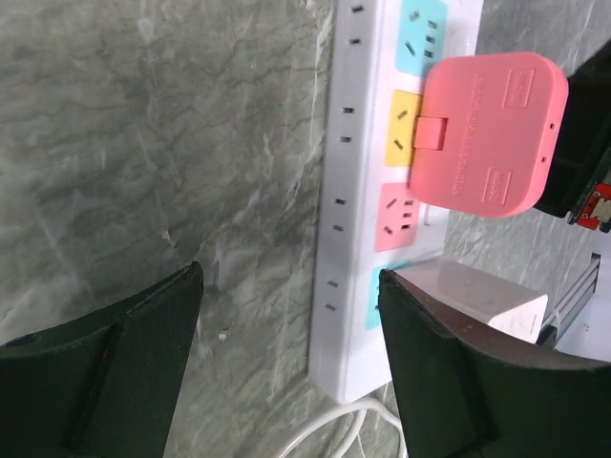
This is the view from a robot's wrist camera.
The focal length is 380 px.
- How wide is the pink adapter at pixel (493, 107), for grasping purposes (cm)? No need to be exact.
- ~6cm
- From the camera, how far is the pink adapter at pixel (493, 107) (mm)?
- ~156mm
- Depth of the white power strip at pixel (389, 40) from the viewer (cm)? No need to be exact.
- ~16cm
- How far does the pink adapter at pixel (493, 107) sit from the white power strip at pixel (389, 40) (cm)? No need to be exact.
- ~5cm
